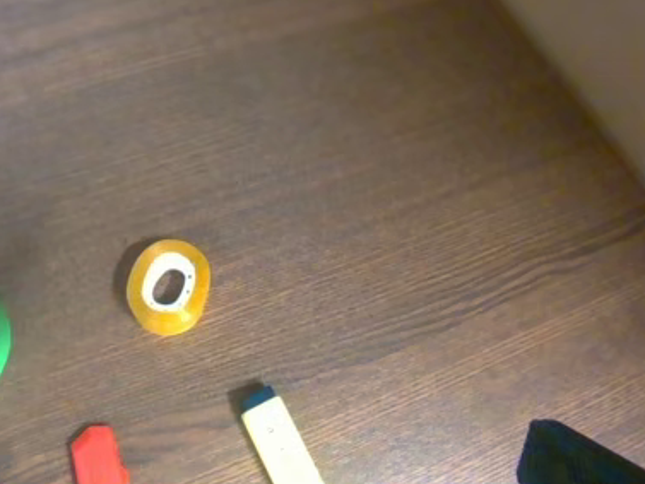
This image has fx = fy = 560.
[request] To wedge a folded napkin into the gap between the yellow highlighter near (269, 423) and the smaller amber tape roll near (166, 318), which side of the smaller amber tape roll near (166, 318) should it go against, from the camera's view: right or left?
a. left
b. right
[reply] b
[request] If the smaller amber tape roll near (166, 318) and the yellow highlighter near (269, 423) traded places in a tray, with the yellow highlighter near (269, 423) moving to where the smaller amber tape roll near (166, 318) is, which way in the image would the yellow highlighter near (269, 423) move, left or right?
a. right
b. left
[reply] b
